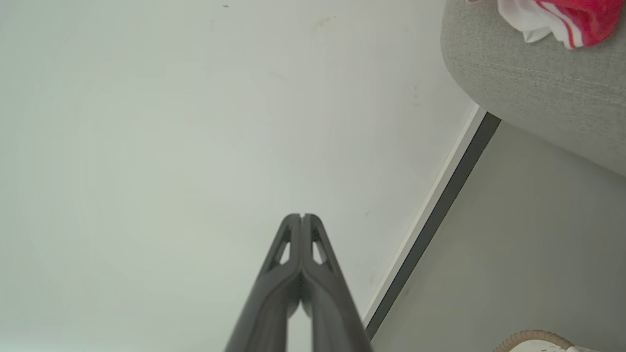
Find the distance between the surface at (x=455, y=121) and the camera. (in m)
0.683 m
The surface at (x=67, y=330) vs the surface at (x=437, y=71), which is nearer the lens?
The surface at (x=437, y=71)
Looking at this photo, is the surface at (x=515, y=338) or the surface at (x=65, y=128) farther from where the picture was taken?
The surface at (x=65, y=128)
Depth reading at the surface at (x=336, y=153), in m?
0.680 m
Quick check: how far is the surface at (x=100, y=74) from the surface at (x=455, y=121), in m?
0.702 m
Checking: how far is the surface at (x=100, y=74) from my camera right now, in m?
0.559 m
